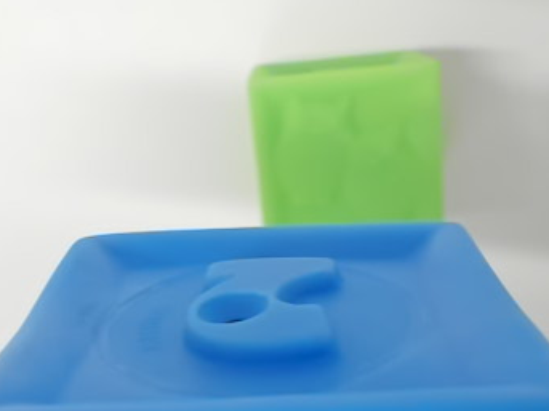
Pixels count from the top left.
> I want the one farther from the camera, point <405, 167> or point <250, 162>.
point <250, 162>
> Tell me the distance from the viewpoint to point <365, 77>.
23.0 cm
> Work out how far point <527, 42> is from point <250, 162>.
10.2 cm
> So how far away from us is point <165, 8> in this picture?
27.6 cm
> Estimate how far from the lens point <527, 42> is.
27.5 cm
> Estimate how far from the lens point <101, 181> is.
29.0 cm
